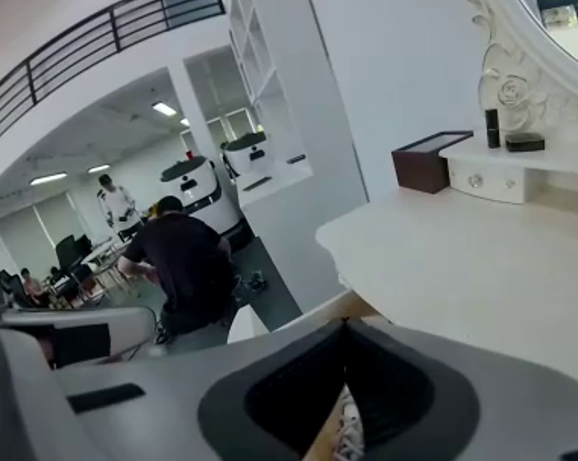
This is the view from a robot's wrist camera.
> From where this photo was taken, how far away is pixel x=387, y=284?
29.2 centimeters
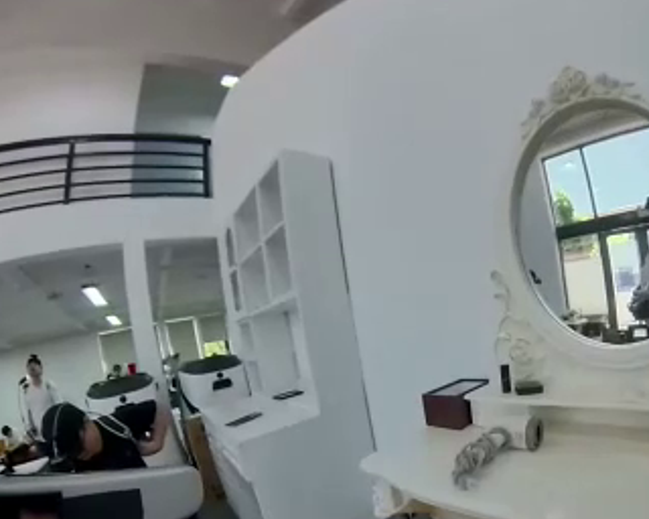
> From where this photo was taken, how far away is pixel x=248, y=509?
134.6 centimeters
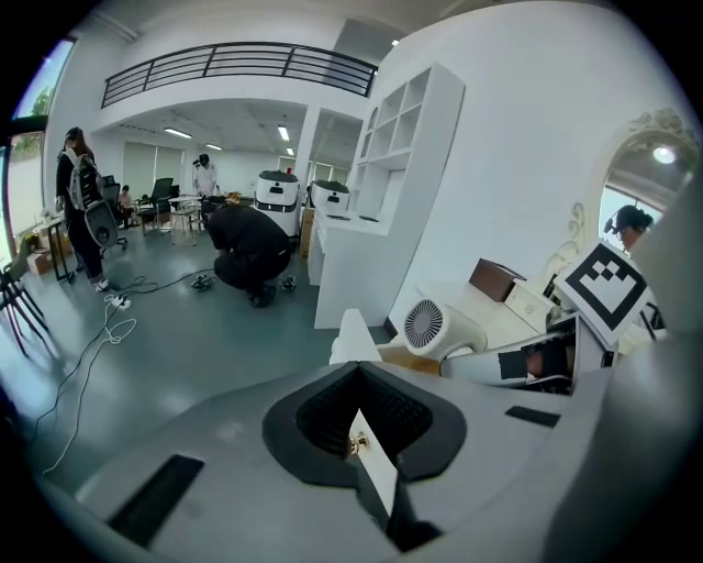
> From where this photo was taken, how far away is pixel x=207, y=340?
80.7 centimeters
